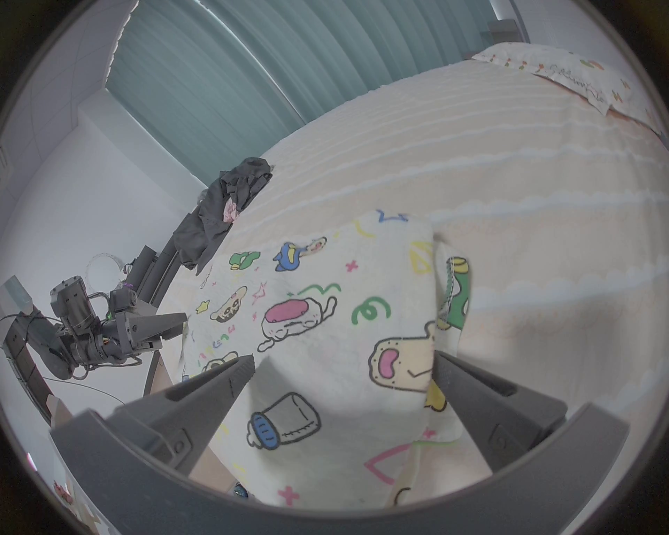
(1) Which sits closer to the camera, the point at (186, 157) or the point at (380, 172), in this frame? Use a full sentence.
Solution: Of the point at (380, 172) and the point at (186, 157), the one nearer the lens is the point at (380, 172).
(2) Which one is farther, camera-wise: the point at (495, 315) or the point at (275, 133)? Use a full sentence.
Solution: When the point at (495, 315) and the point at (275, 133) are compared by camera distance, the farther is the point at (275, 133).
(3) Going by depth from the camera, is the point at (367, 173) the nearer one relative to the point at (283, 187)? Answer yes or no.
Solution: yes
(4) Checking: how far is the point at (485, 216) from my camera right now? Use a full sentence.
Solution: In this image, the depth of the point at (485, 216) is roughly 11.4 cm.
